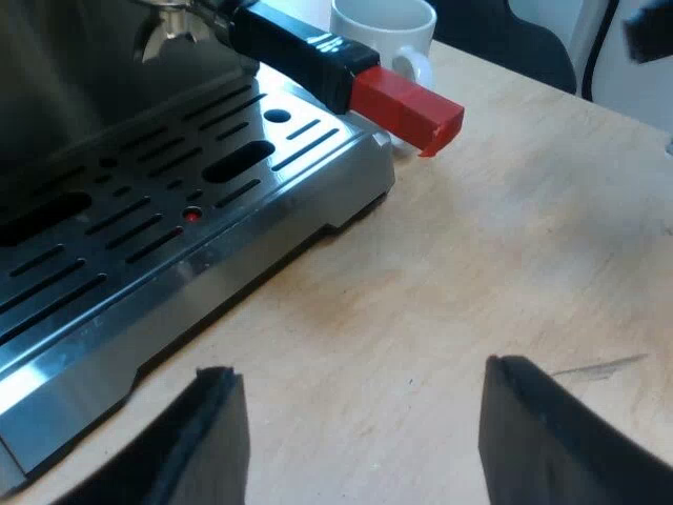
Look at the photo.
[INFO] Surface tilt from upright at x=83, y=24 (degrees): 1
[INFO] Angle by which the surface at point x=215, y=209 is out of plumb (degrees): 84
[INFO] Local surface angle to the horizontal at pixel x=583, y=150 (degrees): 0
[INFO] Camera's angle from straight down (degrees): 48
